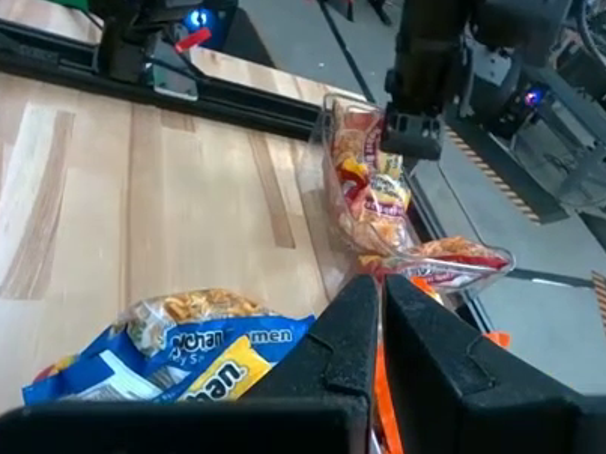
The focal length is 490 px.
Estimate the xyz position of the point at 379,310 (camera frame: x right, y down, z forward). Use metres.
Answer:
(0.015, 0.016, 0.092)

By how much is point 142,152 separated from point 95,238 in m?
0.13

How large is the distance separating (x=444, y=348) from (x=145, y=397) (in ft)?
0.70

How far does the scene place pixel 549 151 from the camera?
3623 millimetres

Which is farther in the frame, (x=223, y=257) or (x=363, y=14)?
(x=363, y=14)

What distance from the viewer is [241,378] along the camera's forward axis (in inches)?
10.44

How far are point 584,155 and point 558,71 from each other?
646mm

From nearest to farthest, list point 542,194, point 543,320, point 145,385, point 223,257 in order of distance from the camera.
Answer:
point 145,385 < point 223,257 < point 543,320 < point 542,194

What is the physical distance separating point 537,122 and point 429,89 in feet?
12.78

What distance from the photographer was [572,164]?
11.300 feet

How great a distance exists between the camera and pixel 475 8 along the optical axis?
0.38 meters

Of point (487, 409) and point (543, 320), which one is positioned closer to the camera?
point (487, 409)

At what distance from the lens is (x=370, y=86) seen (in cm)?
323.8

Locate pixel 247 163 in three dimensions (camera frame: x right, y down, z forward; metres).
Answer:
(-0.064, -0.075, 0.584)

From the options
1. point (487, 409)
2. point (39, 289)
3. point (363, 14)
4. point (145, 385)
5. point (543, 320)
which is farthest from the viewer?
point (363, 14)

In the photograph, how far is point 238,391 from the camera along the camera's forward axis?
26.2 cm

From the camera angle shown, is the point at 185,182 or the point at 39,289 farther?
the point at 185,182

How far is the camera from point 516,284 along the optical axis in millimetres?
2285

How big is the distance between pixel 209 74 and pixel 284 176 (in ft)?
0.66

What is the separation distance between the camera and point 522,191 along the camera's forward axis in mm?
3120

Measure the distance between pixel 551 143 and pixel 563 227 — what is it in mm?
1023

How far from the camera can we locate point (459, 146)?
3.18 metres

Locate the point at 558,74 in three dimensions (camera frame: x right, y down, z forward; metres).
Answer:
(1.838, -1.098, 3.348)
